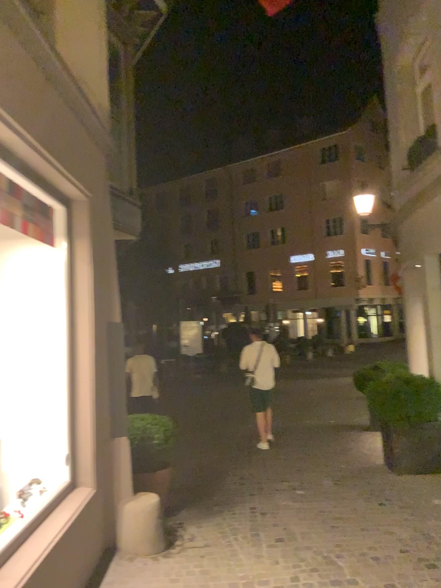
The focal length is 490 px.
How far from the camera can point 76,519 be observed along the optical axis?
317 cm

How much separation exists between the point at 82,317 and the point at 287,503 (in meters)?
2.69

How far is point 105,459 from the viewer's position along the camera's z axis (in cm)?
400

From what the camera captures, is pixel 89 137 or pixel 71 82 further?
pixel 89 137

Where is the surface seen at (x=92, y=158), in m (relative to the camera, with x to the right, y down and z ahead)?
(-0.97, -0.98, 3.74)

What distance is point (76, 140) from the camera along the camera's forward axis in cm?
337

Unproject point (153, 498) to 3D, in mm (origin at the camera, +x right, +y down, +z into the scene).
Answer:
(-545, 1752, 4078)

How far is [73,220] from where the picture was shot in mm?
3828

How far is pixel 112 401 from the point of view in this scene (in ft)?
13.6

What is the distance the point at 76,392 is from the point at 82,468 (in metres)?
0.57

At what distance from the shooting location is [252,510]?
15.3ft

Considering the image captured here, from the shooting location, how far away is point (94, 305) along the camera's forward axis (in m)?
3.99

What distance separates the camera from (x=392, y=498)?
477cm

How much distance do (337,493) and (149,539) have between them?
201 centimetres

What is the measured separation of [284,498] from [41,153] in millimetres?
3901

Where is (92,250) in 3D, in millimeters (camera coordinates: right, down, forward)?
(-1032, -301, 3967)

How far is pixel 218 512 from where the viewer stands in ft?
15.4

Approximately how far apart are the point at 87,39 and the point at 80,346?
2.32 m

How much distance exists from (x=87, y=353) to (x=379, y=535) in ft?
9.19
